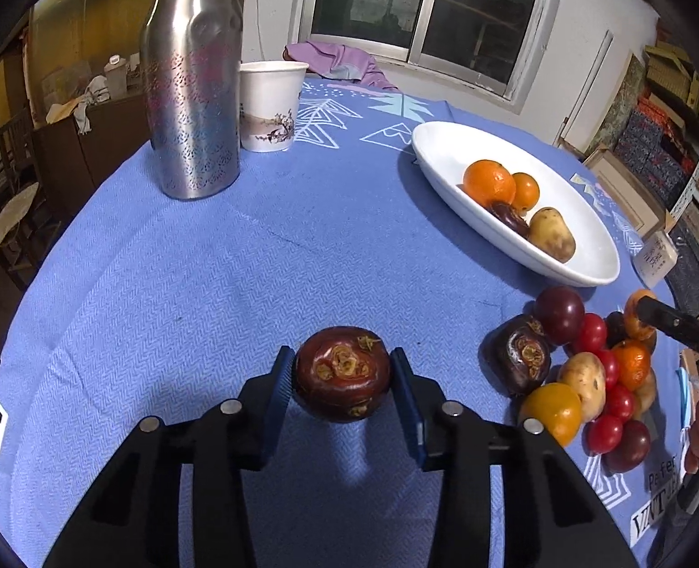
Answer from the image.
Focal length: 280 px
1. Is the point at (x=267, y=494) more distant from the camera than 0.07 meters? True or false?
True.
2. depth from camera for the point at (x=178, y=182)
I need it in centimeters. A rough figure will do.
17
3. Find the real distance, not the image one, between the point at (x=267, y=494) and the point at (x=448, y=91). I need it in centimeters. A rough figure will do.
147
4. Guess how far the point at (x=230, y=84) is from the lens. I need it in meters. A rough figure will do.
0.14
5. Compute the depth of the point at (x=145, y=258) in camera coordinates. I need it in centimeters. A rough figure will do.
14
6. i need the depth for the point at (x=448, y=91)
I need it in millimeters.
1031
